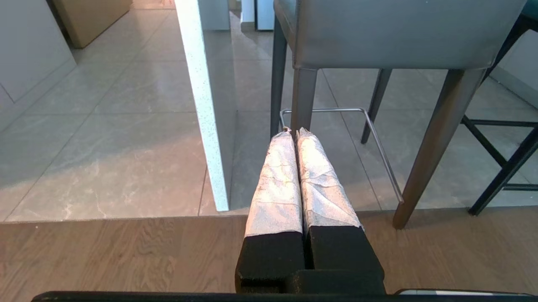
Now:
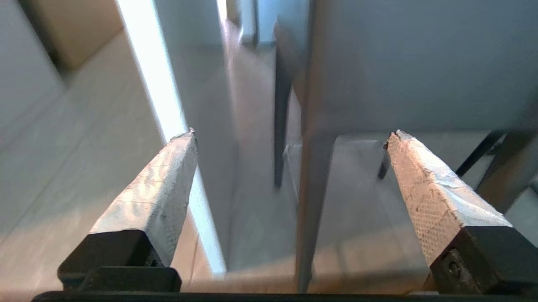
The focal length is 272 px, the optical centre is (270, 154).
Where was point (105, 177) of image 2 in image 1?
[119, 137]
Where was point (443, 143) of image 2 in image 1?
[419, 117]
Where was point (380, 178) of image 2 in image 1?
[362, 142]
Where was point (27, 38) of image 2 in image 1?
[43, 14]
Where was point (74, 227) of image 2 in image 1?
[94, 176]
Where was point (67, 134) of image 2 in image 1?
[81, 103]
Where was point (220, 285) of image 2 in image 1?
[223, 219]
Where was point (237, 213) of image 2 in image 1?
[237, 167]
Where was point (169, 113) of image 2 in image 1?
[195, 51]
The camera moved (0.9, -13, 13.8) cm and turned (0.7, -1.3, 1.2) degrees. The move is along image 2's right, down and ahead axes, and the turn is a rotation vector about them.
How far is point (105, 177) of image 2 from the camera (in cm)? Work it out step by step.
Match in image 1: (119, 137)
Lens distortion: small
Without the rotation = (119, 137) rotated by (-0.7, 1.3, -1.2) degrees = (127, 144)
Disparity in y = 144 - 177 = -33 px
Pixels from centre = 144 - 154 = -10 px
Depth = (focal length · move down - pixels from centre · move ahead) / disparity = (272 · (-13) - (-10) · 13.8) / (-33) = (-3536 - (-138)) / (-33) = -3398 / (-33) = 103.0 cm
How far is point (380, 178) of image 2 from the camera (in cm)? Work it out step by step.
Match in image 1: (362, 142)
Lens distortion: small
Without the rotation = (362, 142) rotated by (-0.7, 1.3, -1.2) degrees = (369, 143)
Disparity in y = 143 - 178 = -35 px
Pixels from centre = 143 - 154 = -11 px
Depth = (focal length · move down - pixels from centre · move ahead) / disparity = (272 · (-13) - (-11) · 13.8) / (-35) = (-3536 - (-151.8)) / (-35) = -3384.2 / (-35) = 96.7 cm
